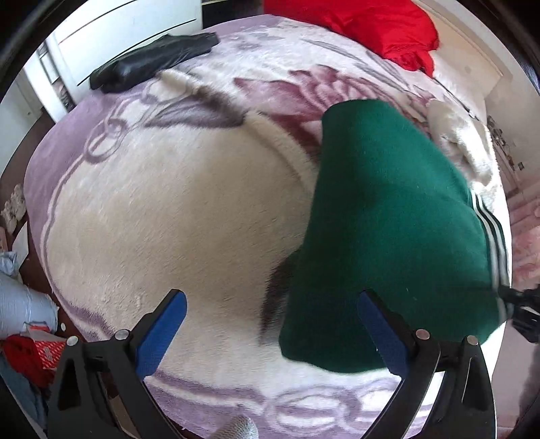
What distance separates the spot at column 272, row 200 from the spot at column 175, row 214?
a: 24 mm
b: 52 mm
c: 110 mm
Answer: c
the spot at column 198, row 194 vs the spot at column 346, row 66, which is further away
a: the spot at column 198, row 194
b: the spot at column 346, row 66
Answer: b
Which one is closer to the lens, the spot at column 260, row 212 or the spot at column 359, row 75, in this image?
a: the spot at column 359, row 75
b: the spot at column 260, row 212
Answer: b
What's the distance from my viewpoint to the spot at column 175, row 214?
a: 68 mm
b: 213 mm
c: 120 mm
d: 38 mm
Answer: b
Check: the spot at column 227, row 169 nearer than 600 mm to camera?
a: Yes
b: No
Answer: a
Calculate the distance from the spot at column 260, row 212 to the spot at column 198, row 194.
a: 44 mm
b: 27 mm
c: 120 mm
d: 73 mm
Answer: d
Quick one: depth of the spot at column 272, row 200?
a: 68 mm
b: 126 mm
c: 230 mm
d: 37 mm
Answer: c
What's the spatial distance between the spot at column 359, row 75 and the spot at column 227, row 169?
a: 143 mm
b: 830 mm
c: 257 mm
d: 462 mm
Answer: d
